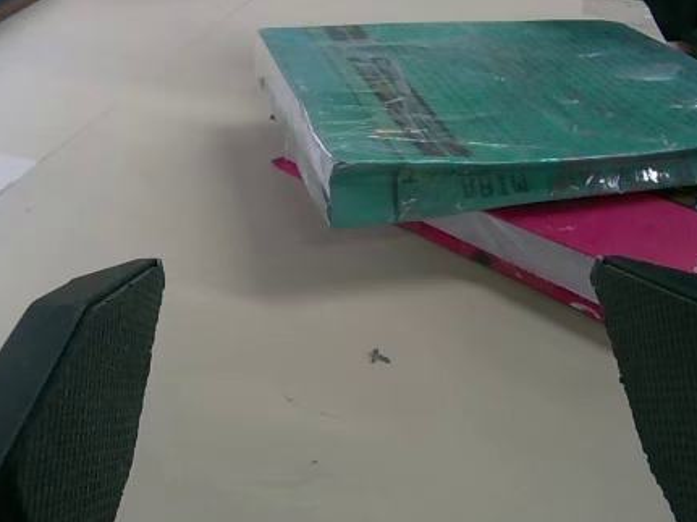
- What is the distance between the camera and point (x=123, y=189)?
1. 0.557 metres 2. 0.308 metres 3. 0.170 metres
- 2
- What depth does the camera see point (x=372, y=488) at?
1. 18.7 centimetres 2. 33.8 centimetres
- 1
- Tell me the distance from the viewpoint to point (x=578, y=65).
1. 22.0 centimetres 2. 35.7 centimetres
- 2
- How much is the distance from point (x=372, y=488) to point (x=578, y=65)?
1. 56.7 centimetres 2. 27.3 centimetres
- 2
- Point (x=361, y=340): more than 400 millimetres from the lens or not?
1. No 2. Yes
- 1
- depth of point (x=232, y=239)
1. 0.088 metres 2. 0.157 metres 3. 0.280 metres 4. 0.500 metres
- 3
